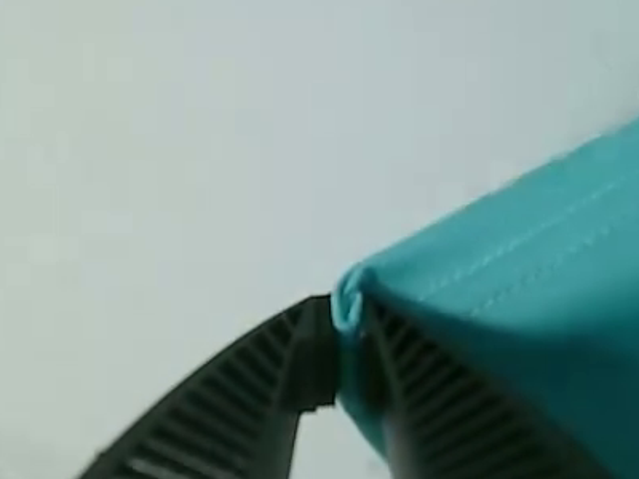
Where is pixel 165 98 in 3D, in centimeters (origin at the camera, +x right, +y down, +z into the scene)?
(-6.4, -5.9, 30.6)

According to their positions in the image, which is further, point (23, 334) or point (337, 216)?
point (23, 334)

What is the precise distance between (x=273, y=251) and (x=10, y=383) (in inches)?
6.49

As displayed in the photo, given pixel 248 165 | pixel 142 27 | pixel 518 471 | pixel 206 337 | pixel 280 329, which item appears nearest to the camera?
pixel 518 471

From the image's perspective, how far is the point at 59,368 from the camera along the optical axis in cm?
38.5

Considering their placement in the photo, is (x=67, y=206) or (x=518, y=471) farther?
(x=67, y=206)

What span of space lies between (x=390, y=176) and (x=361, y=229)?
3.0cm

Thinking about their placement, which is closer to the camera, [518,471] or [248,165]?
[518,471]

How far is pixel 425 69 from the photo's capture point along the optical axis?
0.276 m

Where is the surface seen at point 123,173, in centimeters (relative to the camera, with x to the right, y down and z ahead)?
(-8.5, -2.9, 32.4)

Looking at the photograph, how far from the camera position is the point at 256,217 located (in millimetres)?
330

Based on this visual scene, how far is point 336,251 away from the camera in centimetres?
33.2

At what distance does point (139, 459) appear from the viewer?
0.094 m

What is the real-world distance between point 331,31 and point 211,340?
0.167 meters

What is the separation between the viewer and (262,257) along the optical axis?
339 millimetres

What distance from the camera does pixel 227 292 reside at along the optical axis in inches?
13.82

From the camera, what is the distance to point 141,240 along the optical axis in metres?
0.341

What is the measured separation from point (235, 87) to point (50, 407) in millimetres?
210

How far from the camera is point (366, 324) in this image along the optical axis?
4.80 inches

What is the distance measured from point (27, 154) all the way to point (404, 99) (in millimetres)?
165

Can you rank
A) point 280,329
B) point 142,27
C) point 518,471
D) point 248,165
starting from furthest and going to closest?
point 248,165, point 142,27, point 280,329, point 518,471

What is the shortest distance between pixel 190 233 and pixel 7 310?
0.104m

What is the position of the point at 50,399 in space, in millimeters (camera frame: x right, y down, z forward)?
(-139, 83, 399)
